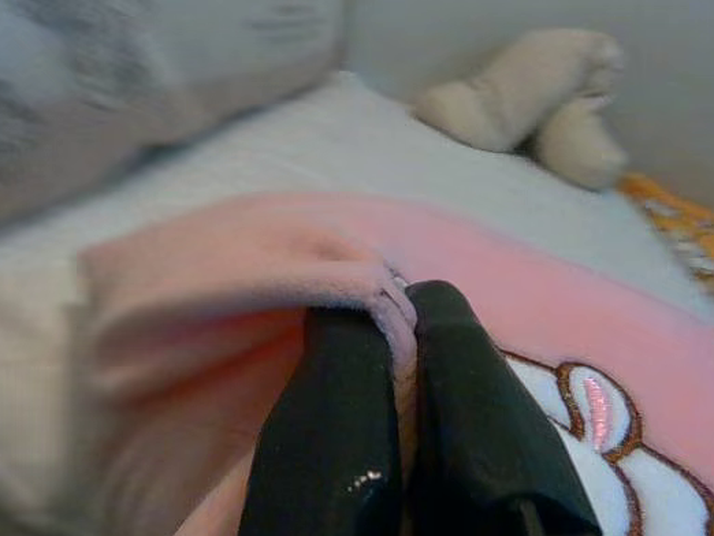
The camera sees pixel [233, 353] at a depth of 0.102 m.
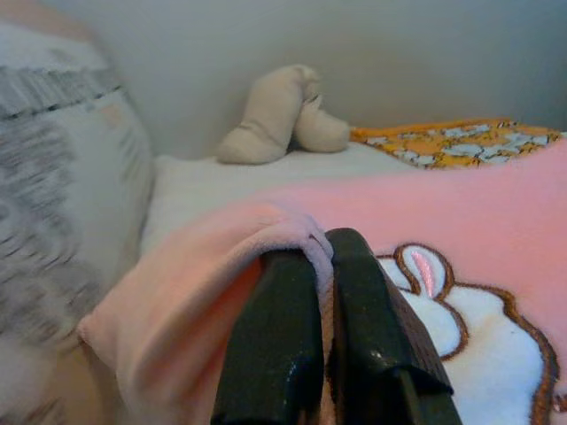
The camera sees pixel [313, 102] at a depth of 1.226 m.
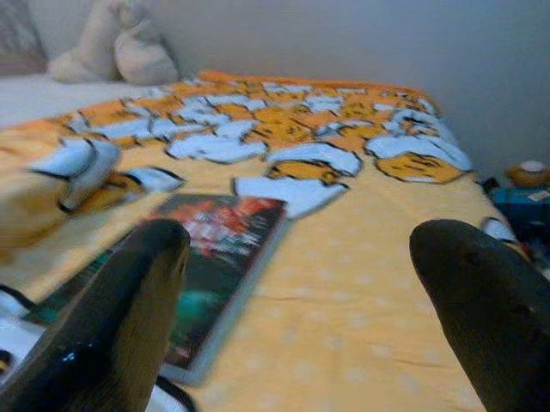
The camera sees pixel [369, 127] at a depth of 0.708 m.
